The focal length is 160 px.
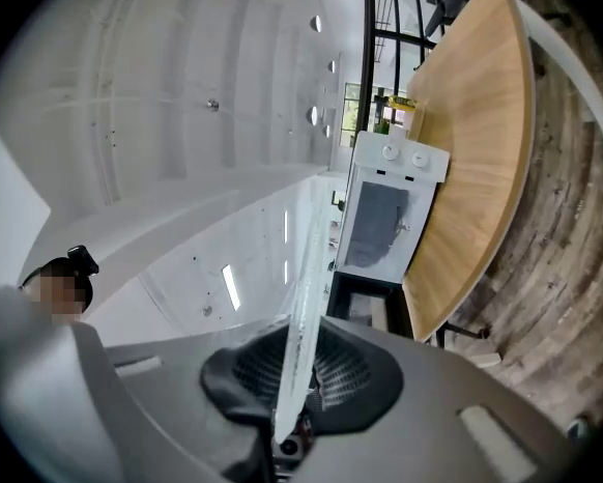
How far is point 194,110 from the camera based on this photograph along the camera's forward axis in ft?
5.438

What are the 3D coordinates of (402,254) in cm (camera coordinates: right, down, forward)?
(31.5, 4.2, 43.5)

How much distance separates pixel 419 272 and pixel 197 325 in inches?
166.47

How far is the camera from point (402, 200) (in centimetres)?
37.7

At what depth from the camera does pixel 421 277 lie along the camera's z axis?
1.236 feet

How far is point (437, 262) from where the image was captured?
1.026 ft

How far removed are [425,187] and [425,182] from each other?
11mm

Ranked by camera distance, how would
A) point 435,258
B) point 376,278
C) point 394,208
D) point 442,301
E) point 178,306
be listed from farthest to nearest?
point 178,306, point 376,278, point 394,208, point 435,258, point 442,301

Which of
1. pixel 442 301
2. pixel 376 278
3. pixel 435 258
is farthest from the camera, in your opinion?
pixel 376 278

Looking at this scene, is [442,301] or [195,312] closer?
[442,301]

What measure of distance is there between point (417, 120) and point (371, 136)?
13.19 inches

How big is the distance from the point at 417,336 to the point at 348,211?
1.270ft

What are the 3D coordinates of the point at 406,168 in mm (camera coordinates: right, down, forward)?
(262, -182, 322)

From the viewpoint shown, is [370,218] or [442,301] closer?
[442,301]

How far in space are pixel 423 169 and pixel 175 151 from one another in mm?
2726

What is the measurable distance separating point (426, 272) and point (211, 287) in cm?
402.6

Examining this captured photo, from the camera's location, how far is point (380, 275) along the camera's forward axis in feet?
1.592

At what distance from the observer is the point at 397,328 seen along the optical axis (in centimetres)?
35.0

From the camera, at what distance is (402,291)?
0.429 metres

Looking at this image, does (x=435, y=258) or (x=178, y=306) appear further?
(x=178, y=306)

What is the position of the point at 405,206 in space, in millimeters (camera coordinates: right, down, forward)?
(291, -97, 381)

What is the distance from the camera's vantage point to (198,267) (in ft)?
9.838

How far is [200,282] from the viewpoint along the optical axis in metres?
3.069
